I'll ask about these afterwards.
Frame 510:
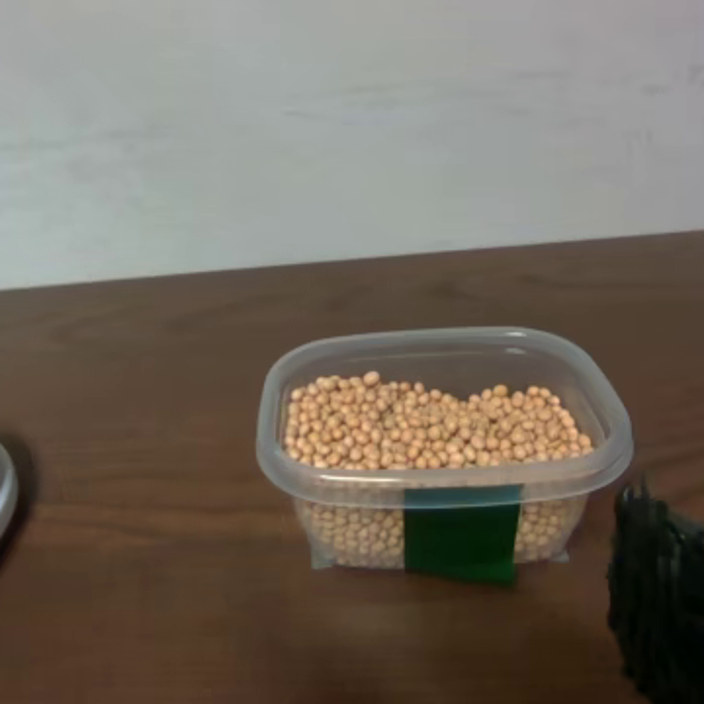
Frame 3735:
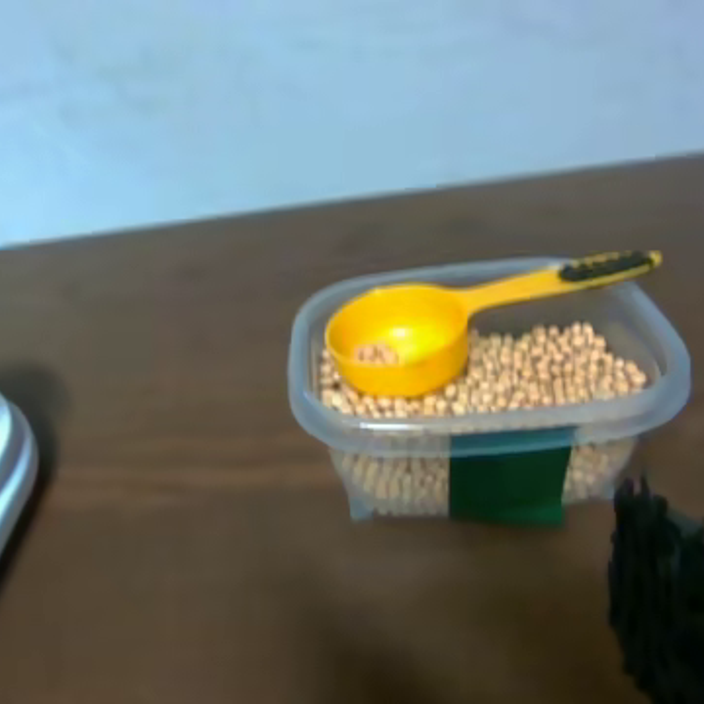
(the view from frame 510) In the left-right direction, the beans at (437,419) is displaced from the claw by 3.0 inches to the right.
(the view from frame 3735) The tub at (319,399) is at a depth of 10.9 inches.
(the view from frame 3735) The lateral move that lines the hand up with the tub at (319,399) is 0.7 inches to the right.
